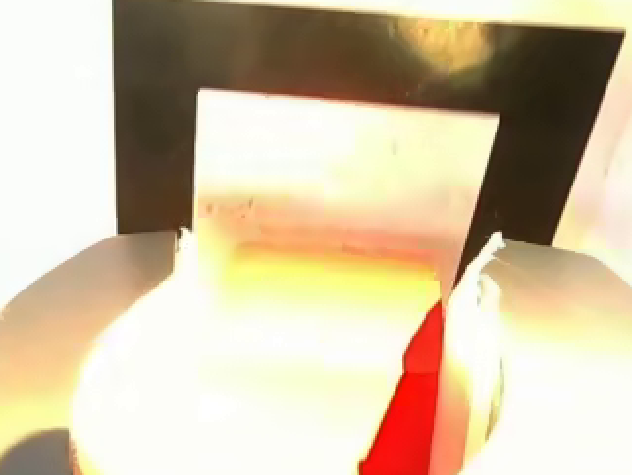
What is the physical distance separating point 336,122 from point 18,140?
7.0 cm

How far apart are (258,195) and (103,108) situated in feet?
0.126

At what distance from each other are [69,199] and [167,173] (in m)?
0.025

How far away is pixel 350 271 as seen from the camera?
171 mm

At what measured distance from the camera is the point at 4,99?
0.161 metres

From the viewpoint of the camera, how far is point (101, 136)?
0.542 ft

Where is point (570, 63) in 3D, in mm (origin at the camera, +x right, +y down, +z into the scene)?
(47, -32, 158)

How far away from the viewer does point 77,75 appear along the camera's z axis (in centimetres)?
15.8

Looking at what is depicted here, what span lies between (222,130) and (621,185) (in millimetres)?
83

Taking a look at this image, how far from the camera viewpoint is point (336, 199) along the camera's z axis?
0.566 feet

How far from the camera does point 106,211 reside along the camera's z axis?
0.174 m

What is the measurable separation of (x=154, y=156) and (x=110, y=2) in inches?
1.30

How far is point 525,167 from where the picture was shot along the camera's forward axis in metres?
0.169

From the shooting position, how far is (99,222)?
175mm

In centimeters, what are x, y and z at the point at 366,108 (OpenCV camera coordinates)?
(0.9, -2.6, 16.2)

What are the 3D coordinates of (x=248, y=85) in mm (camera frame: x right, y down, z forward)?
(-14, -31, 160)

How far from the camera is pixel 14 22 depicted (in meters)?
0.153
